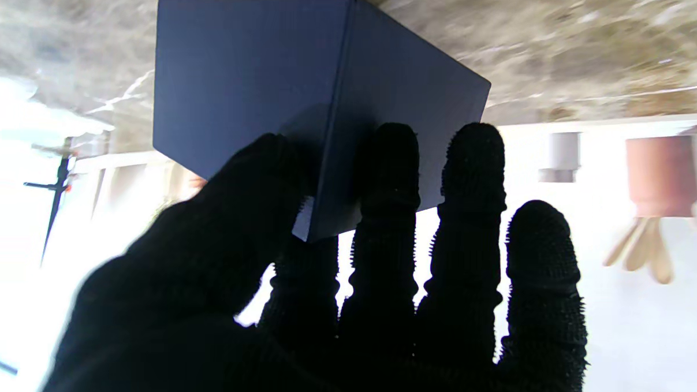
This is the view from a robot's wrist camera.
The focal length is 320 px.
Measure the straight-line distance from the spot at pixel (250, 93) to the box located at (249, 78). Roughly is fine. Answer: Around 5 millimetres.
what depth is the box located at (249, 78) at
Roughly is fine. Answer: About 122 millimetres.
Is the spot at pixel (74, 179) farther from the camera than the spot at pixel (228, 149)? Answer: yes
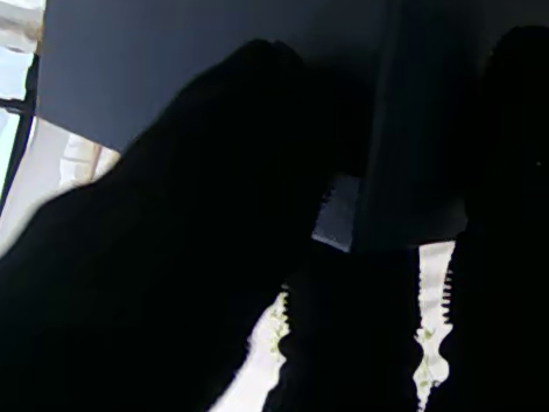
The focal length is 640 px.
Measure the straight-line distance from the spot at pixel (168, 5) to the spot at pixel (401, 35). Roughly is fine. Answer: Around 66 millimetres.
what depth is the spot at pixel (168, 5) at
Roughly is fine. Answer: About 145 millimetres.
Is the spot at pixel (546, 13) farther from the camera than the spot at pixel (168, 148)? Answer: yes
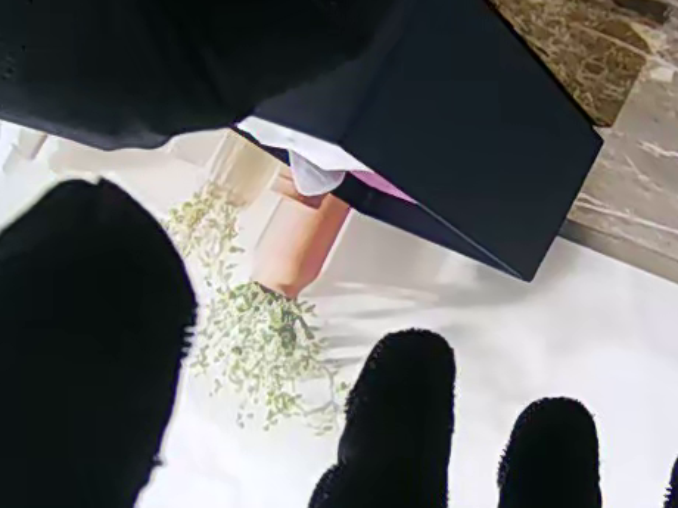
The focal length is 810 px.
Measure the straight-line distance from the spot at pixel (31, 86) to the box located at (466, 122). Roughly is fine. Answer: Around 163 millimetres.
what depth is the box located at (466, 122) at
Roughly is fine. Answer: About 308 millimetres.
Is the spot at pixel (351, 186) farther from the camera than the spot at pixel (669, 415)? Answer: no
